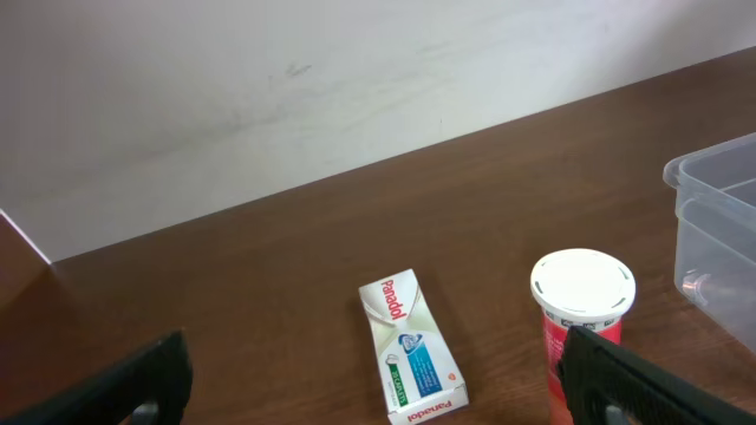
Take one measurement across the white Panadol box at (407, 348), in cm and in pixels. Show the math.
Actual span ≈ 4.7 cm
Endpoints: (378, 359), (441, 336)
Apparent span = √((441 − 378)² + (359 − 336)²) = 67 px
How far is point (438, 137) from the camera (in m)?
0.621
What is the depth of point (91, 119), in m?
0.552
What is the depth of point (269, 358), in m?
0.335
